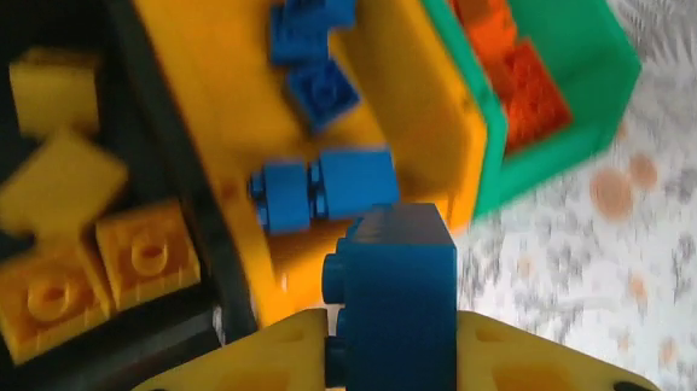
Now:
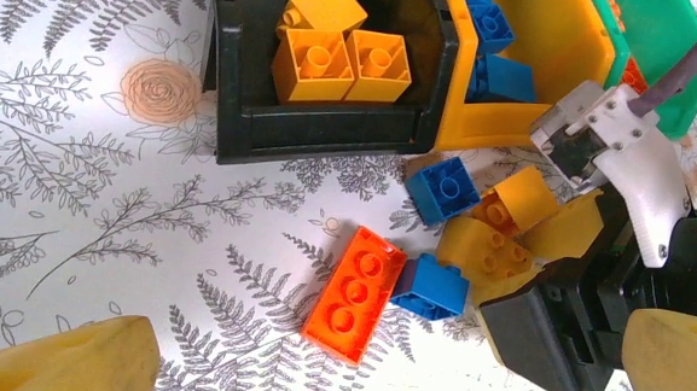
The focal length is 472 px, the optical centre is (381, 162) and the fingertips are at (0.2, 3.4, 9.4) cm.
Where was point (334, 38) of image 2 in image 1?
[65, 255]
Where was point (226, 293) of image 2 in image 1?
out of view
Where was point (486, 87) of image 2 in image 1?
[325, 207]
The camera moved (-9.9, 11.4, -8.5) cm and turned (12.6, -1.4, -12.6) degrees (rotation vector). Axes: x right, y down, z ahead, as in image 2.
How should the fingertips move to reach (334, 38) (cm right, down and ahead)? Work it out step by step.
Same point in image 1: (65, 255)
Lens distortion: small
With the camera's turn undone = (65, 255) rotated by (-12.6, 1.4, 12.6) degrees = (41, 291)
Disparity in x = 41 - 334 = -293 px
Pixels from centre = 41 - 381 = -340 px
Depth = (focal length * move right - pixels from centre * move ahead) / disparity = (472 * (-9.9) - (-340) * (-8.5)) / (-293) = (-4672.8 - 2890) / (-293) = -7562.8 / (-293) = 25.8 cm
Right of the camera = (x - centre x) * depth / focal length = (334 - 381) * 25.8 / 472 = -2.6 cm
Down from the camera = (y - centre y) * depth / focal length = (38 - 162) * 25.8 / 472 = -6.8 cm
Offset = (right, down, depth) - fingertips = (-2.6, -6.8, 25.8) - (0.2, 3.4, 9.4) = (-2.8, -10.2, 16.4) cm
Between the fingers? no
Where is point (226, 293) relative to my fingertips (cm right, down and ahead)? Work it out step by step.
Same point in image 1: out of view, so can't triangulate
Estimated depth: about 22.7 cm
Right of the camera = (x - centre x) * depth / focal length = (226 - 381) * 22.7 / 472 = -7.5 cm
Down from the camera = (y - centre y) * depth / focal length = (293 - 162) * 22.7 / 472 = 6.3 cm
Offset = (right, down, depth) - fingertips = (-7.5, 6.3, 22.7) - (0.2, 3.4, 9.4) = (-7.7, 2.9, 13.3) cm
Between the fingers? no
